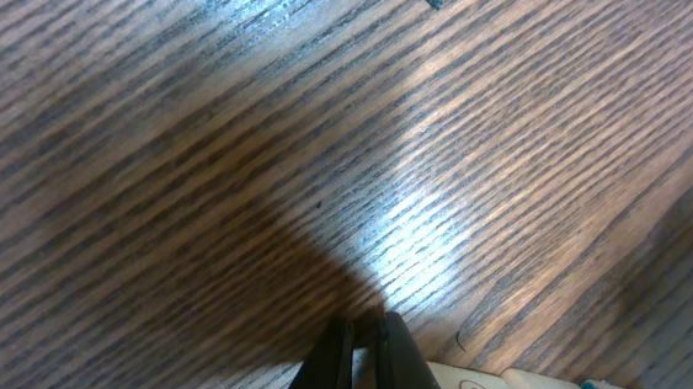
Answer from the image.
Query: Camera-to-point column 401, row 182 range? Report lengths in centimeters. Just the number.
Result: 9.0
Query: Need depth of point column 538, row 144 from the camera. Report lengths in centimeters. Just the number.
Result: 9.5
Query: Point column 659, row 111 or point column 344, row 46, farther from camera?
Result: point column 659, row 111
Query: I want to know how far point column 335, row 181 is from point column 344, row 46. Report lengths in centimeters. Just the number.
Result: 2.8
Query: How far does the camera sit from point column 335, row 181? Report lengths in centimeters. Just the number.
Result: 8.7
